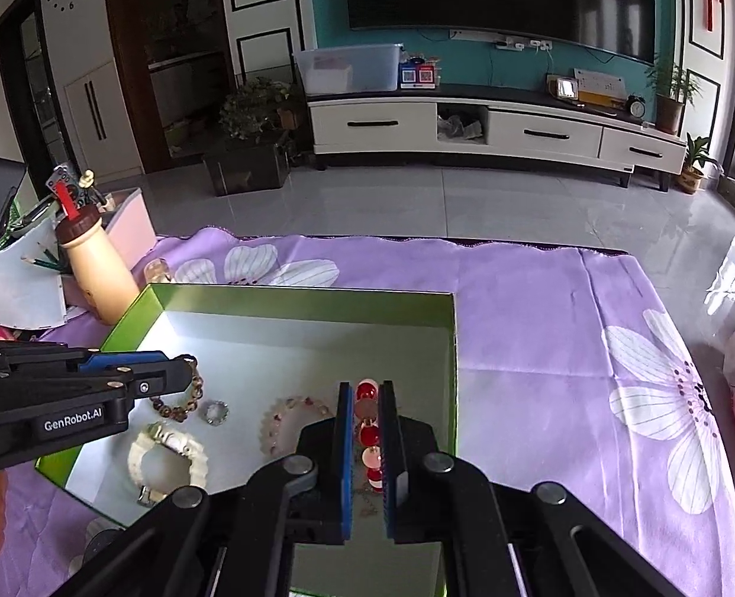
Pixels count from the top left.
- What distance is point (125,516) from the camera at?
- Around 201 millimetres
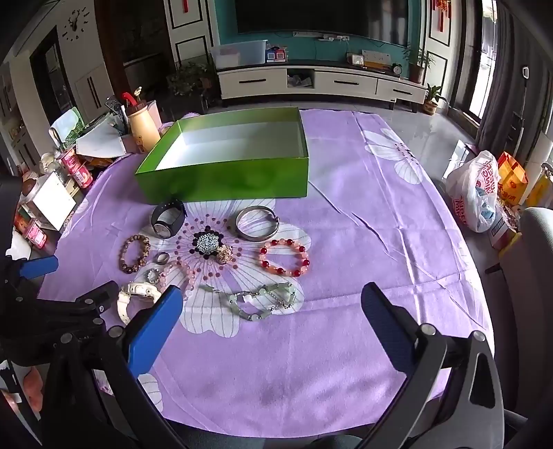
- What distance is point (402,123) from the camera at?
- Around 1534 millimetres
